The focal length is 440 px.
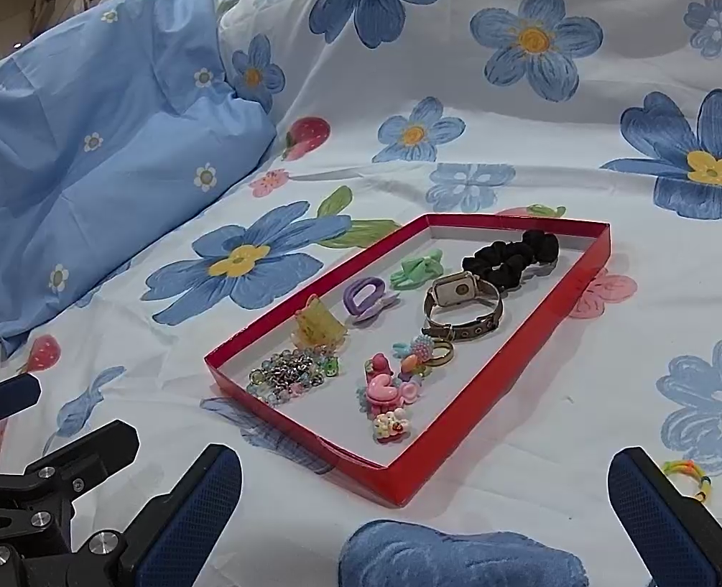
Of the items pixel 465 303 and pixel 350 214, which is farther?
pixel 350 214

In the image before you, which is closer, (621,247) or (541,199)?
(621,247)

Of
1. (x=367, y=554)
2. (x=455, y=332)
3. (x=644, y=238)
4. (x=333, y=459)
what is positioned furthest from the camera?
(x=644, y=238)

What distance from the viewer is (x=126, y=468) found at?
0.733 ft

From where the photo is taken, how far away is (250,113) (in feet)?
2.69

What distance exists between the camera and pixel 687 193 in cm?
36.3

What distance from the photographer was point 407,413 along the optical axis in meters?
0.25

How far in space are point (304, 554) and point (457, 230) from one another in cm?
36.6

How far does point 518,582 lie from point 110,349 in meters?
0.44

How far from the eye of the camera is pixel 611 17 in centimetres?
44.1

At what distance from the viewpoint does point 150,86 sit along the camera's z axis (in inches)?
32.68

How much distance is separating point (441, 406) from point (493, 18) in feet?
1.80

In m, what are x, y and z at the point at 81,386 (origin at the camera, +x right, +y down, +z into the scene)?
(-0.294, 0.089, 0.386)

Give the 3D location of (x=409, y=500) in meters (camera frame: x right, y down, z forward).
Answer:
(0.021, 0.097, 0.191)

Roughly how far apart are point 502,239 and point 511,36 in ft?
1.09

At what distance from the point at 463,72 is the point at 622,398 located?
1.750ft

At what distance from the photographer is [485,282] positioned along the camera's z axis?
1.066ft

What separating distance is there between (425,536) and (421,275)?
0.878 feet

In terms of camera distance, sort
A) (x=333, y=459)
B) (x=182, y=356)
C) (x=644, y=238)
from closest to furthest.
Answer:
(x=333, y=459), (x=644, y=238), (x=182, y=356)

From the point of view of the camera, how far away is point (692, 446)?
165mm

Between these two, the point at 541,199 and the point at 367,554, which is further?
the point at 541,199

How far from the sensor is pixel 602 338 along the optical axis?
0.25m

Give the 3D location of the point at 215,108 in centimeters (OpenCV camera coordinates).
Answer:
(-31.2, -38.2, 83.1)
